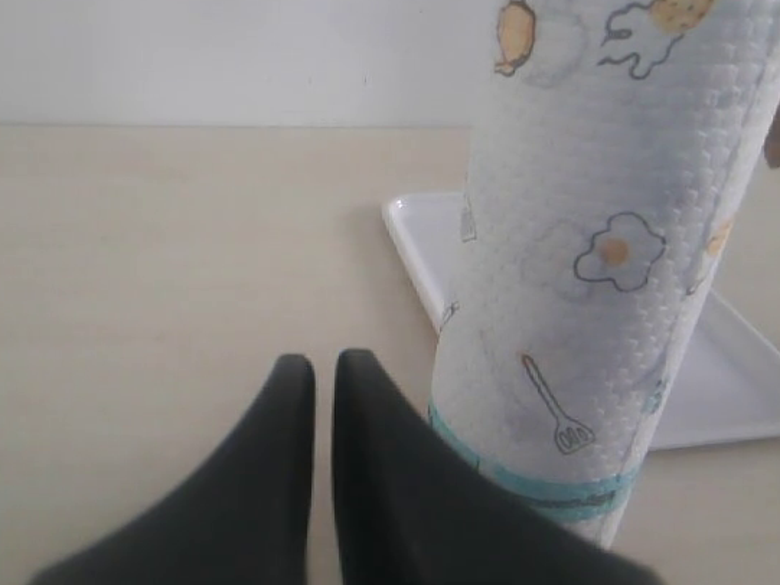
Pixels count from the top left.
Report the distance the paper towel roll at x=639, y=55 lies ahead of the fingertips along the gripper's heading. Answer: 2.9 inches.
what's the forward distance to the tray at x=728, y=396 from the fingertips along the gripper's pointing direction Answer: 9.1 inches.
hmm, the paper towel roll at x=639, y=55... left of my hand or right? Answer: Right.
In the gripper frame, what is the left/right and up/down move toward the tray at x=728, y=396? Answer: Right by 8.5 inches and down by 5.5 inches.
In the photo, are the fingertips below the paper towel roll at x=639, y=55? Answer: Yes.
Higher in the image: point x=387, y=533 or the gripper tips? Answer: The gripper tips.
